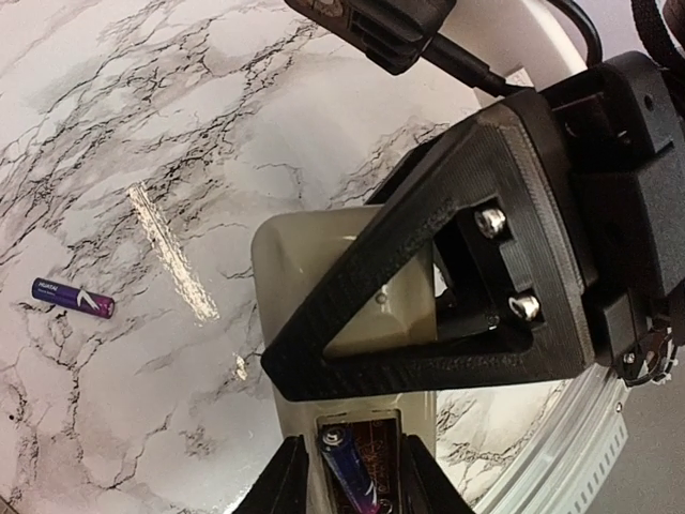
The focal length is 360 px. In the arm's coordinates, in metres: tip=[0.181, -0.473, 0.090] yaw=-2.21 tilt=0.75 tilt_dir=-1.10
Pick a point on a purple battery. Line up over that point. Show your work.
Purple battery: at (50, 291)
Going straight down, the gripper lands at: (352, 452)
Offset right in the picture ≈ -0.119 m
Offset up in the picture ≈ 0.050 m
Picture right, in the arm's axes = (cos(yaw), sin(yaw)) = (cos(-2.21), sin(-2.21)) = (-0.597, -0.803)
Picture up, in the arm's axes = (-sin(yaw), cos(yaw)) = (0.803, -0.597)
Move = offset right × picture right + offset up × picture up = -0.119 × (-0.597, -0.803) + 0.050 × (0.803, -0.597) = (0.111, 0.066) m
Goal = tip + move = (0.181, -0.473) + (0.111, 0.066) = (0.292, -0.407) m
Length of the move = √(0.111² + 0.066²) = 0.129 m
Lined up before the move (within 0.02 m)? 0.129 ≥ 0.02, so no
